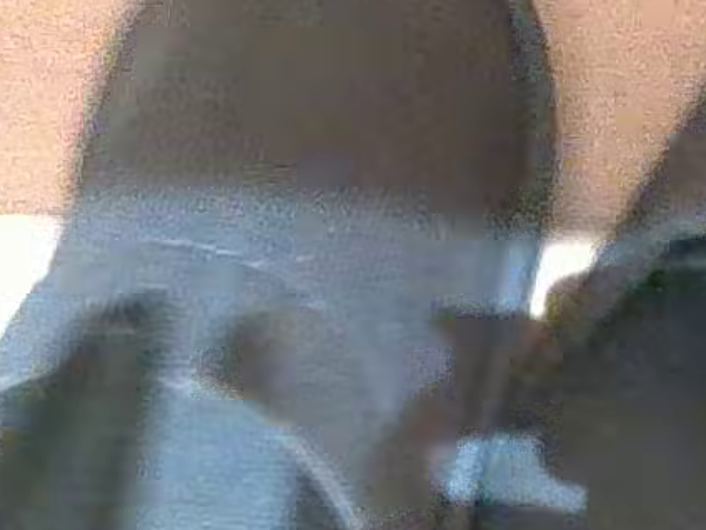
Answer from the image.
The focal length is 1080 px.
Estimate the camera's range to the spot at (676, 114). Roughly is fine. approximately 24 cm
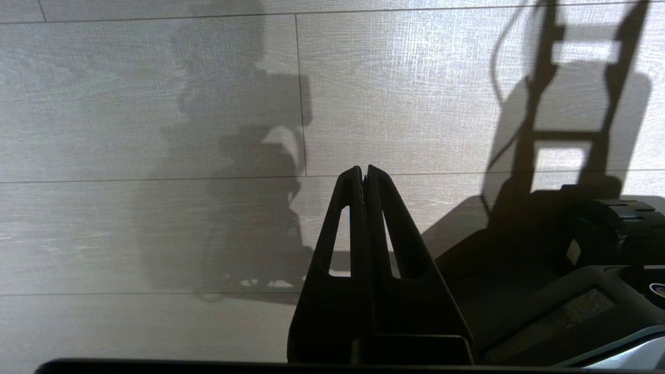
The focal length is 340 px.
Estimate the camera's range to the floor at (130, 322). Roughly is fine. approximately 57 cm
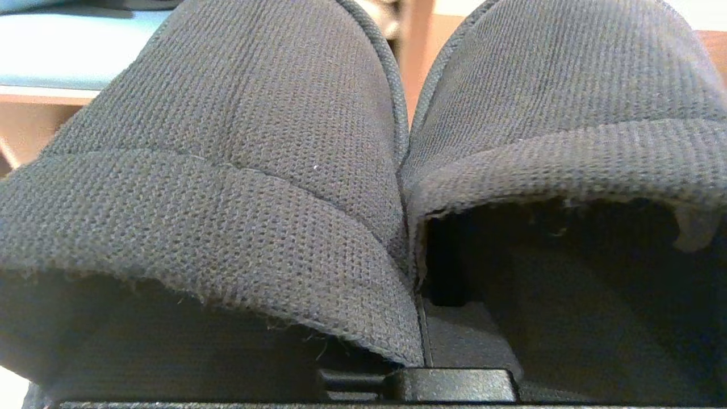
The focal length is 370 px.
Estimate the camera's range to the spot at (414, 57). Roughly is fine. approximately 63 cm
